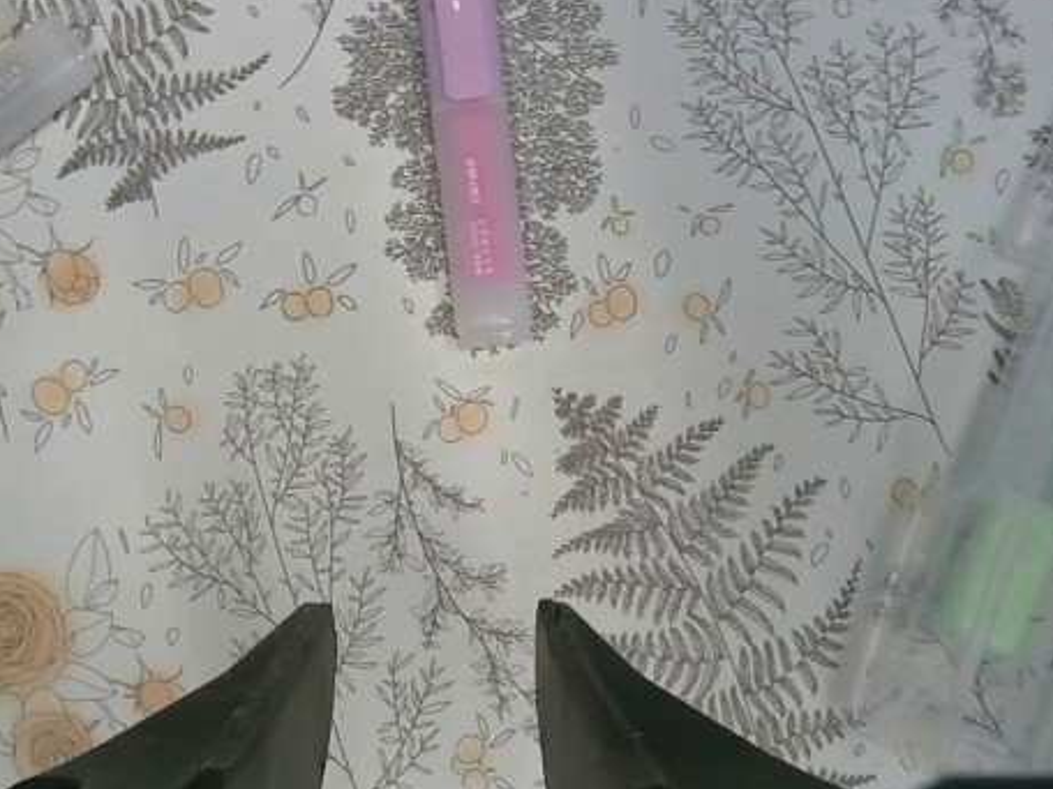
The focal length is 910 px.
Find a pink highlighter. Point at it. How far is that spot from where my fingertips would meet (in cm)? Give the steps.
Where the fingertips would meet: pixel (433, 625), depth: about 14.9 cm
Pink highlighter: pixel (458, 12), depth: about 27.2 cm
Ahead = object depth - fingertip depth = 27.2 - 14.9 = 12.3 cm
Right of the fingertips: about 0.6 cm
Down from the fingertips: about -16.9 cm
Total distance = sqrt(ahead^2 + right^2 + down^2) = sqrt(12.3^2 + 0.6^2 + (-16.9)^2) = 20.9 cm
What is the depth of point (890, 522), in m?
0.286
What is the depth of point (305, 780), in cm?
11.8
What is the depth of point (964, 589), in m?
0.286
